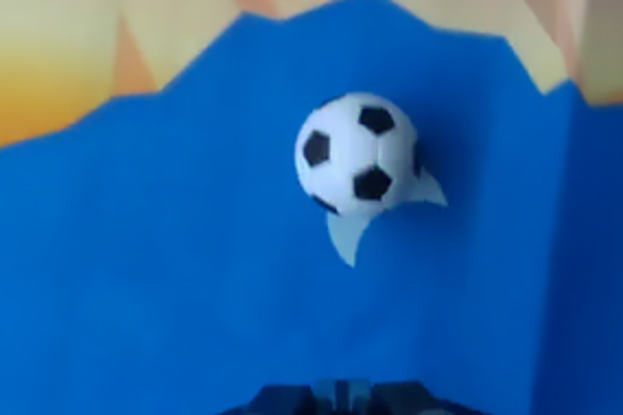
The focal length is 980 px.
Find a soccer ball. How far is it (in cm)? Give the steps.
Pixel: (357, 143)
Edge pixels: (296, 155), (416, 155)
Size in the image = 416 - 296 = 120 px
Actual size ≈ 3.3 cm
Distance = focal length × actual size / size in the image = 980 × 3.3 / 120 = 26.9 cm
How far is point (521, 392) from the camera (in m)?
0.29
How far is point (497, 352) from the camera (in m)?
0.29
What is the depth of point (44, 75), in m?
0.30
